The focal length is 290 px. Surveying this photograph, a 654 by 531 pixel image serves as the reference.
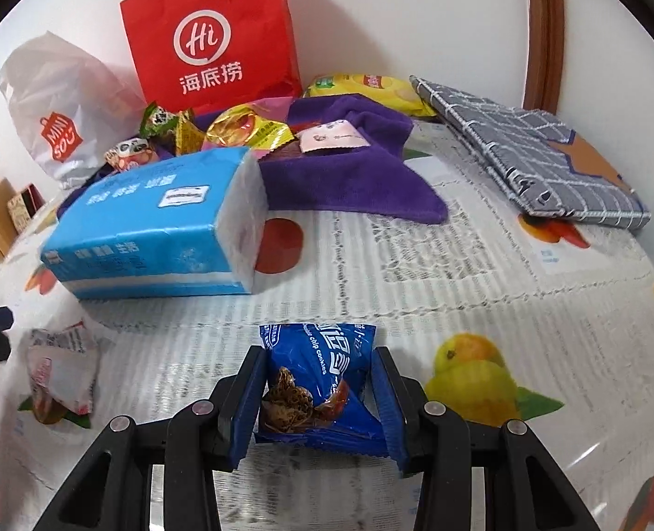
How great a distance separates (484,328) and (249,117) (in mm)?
221

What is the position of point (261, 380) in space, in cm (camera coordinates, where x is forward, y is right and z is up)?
(9.7, -2.4, -4.2)

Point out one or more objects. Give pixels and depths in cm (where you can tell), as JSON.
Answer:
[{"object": "blue tissue pack", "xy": [156, 240], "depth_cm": 11.8}, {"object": "red bag", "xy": [211, 40]}, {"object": "fruit-print counter", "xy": [475, 290], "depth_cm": 14.7}, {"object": "purple towel", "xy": [350, 184], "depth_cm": 19.2}, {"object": "grey checked pouch", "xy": [536, 152], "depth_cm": 24.6}, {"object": "white bag", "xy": [59, 105]}]

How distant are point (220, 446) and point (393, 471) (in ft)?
0.220

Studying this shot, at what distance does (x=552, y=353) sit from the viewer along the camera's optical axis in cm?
11.3

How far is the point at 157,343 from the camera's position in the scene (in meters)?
0.135

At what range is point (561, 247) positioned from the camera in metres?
0.163

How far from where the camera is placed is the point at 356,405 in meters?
0.097

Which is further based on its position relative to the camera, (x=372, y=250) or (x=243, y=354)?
(x=372, y=250)

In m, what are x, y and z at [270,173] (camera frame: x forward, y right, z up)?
(0.192, -0.040, 0.065)

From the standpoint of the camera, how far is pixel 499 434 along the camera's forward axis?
6.2 centimetres

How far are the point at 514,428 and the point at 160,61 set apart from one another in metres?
0.487

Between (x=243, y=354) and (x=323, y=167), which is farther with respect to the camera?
(x=323, y=167)

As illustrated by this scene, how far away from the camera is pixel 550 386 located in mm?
100

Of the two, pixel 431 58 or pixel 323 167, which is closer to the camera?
pixel 323 167

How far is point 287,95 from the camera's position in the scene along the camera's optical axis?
0.330 m

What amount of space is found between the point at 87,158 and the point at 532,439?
0.570m

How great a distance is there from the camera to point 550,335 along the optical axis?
0.120 metres
